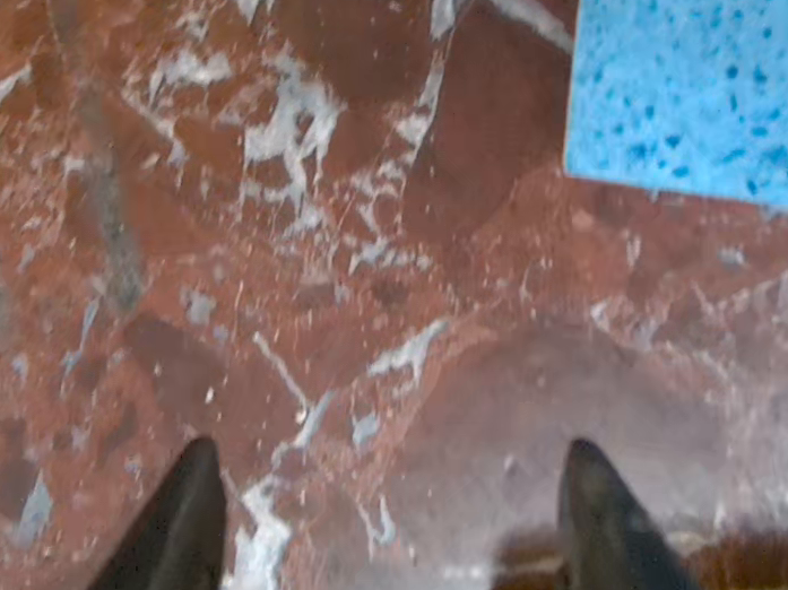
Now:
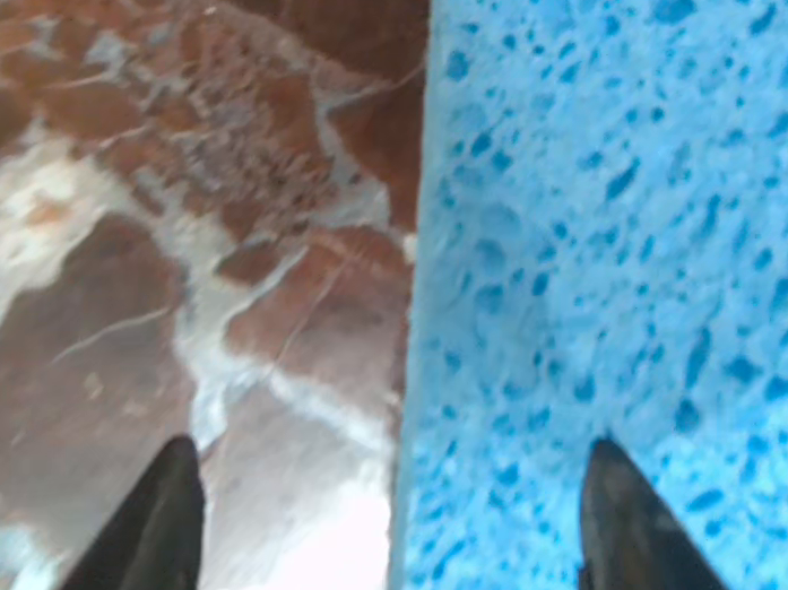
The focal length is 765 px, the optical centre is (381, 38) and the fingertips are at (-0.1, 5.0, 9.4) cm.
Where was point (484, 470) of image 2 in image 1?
[631, 0]
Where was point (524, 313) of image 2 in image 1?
out of view
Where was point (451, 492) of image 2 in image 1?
[607, 14]
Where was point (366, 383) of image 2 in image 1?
out of view
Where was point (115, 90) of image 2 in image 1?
out of view
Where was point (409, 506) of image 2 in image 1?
[578, 27]
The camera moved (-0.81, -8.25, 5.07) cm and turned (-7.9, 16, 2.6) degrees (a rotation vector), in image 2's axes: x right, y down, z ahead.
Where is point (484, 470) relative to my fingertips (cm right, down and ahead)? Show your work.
Same point in image 1: (631, 0)
Lens distortion: small
Without the rotation = (631, 0) rotated by (7.9, -16, -2.6) degrees = (407, -110)
Disparity in y = -110 − 470 = -580 px
Pixels from centre = -110 − 38 = -148 px
Depth = (focal length × move down − pixels from centre × move ahead) ÷ disparity = (765 × (-8.25) − (-148) × 5.07) ÷ (-580) = (-6311.25 − (-750.36)) ÷ (-580) = -5560.89 ÷ (-580) = 9.6 cm
Right of the camera ≈ 1.3 cm
Down from the camera ≈ 5.1 cm
From the fingertips = (right, down, depth) − fingertips = (1.3, 5.1, 9.6) − (-0.1, 5.0, 9.4) = (1.4, 0.1, 0.2) cm
Would the fingertips close on that exact spot? yes
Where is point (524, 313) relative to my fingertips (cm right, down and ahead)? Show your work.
Same point in image 1: out of view, so can't triangulate
Depth by eye ≈ 9.9 cm
Right of the camera ≈ 1.9 cm
Down from the camera ≈ 3.4 cm
From the fingertips = (right, down, depth) − fingertips = (1.9, 3.4, 9.9) − (-0.1, 5.0, 9.4) = (2.0, -1.6, 0.5) cm
Would the fingertips close on that exact spot? maybe
